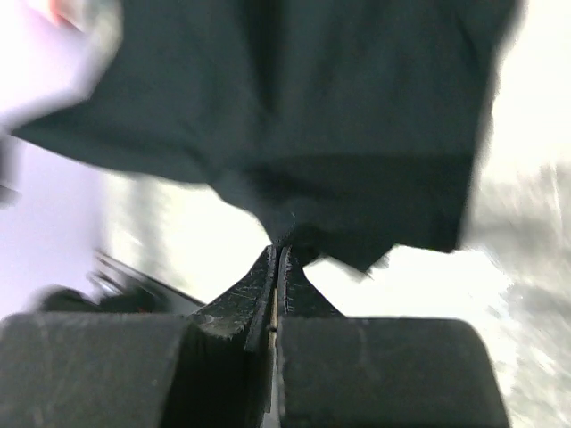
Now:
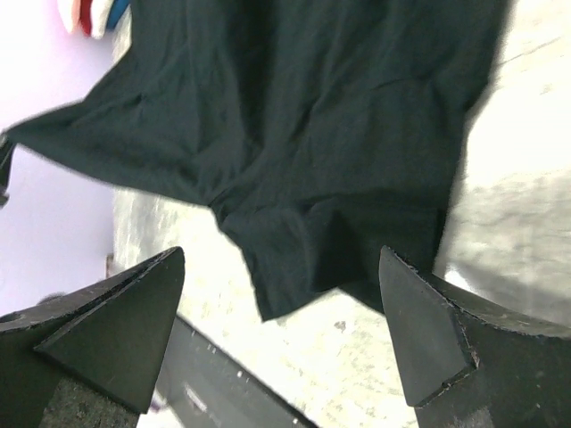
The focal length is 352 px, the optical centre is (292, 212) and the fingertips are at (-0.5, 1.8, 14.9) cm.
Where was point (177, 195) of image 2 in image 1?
[179, 173]
